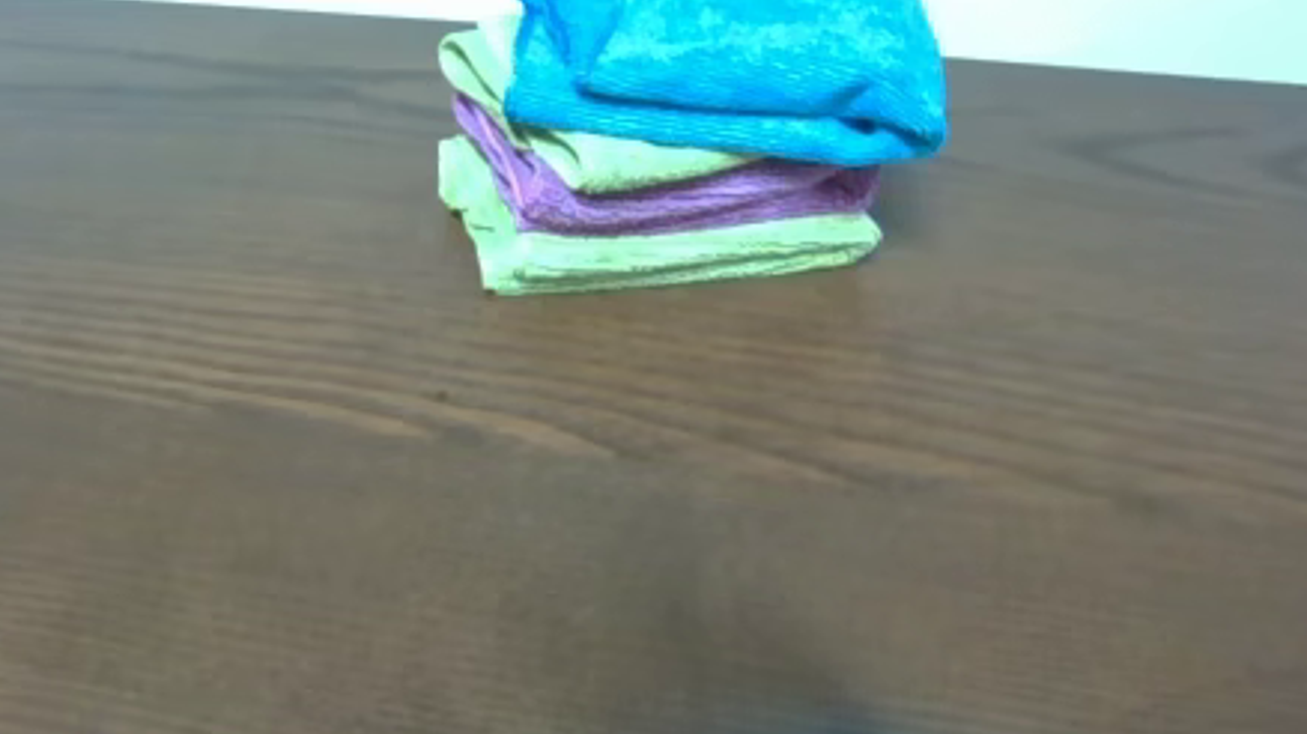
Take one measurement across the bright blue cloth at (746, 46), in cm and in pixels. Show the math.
Actual span ≈ 14.4 cm
Opposite edges: (517, 46), (935, 46)
Span in the image = 935 − 517 = 418 px
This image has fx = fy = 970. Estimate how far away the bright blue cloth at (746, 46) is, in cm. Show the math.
Depth = focal length × actual span ÷ span in the image = 970 × 14.4 ÷ 418 = 33.4 cm
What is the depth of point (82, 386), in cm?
33.5
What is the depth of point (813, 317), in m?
0.37
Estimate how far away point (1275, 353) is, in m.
0.36
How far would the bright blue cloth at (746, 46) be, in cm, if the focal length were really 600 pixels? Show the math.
Depth = focal length × actual span ÷ span in the image = 600 × 14.4 ÷ 418 = 20.7 cm
